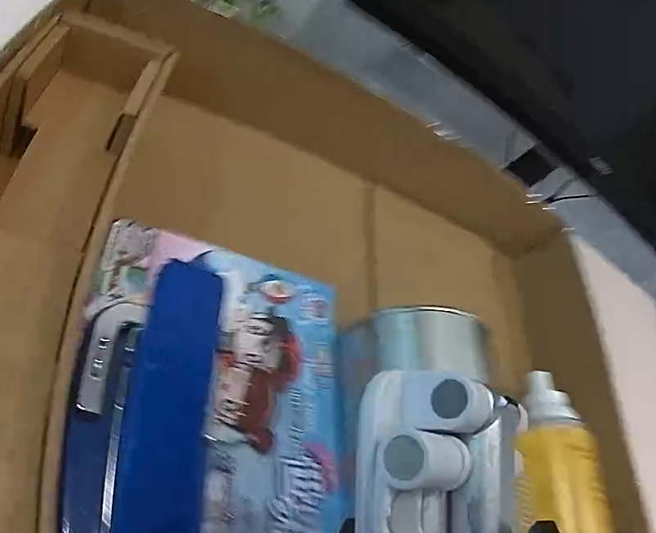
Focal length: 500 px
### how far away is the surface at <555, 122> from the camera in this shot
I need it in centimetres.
79.6 centimetres

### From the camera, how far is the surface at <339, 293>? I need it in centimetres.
31.0 centimetres

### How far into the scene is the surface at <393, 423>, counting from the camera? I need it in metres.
0.106 metres

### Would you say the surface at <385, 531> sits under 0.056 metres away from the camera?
No

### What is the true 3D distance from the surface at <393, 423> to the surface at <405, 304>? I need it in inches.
9.4 inches

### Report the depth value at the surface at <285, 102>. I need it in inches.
13.4 inches

